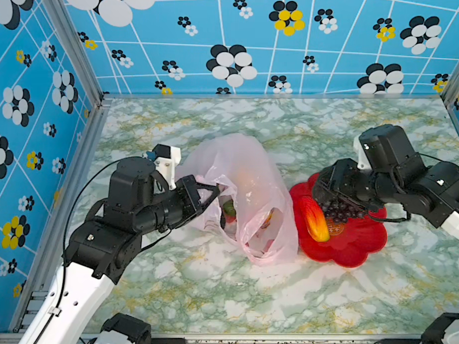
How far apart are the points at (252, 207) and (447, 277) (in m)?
0.490
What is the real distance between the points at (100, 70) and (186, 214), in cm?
76.1
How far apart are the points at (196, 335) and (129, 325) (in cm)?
18.2
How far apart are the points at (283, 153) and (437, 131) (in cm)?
48.5
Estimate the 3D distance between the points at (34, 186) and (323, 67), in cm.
89.6
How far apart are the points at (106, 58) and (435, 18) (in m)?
0.993
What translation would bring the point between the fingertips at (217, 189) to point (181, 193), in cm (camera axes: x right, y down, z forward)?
-5.5, -0.8, -8.7
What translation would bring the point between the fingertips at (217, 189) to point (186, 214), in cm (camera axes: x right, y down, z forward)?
-4.5, 2.7, -9.1
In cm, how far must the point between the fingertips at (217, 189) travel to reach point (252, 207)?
13.7
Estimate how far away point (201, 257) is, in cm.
89.4
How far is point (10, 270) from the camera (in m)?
0.844
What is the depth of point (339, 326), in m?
0.794
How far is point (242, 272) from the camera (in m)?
0.868
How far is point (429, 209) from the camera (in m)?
0.498
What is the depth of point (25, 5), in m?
0.893
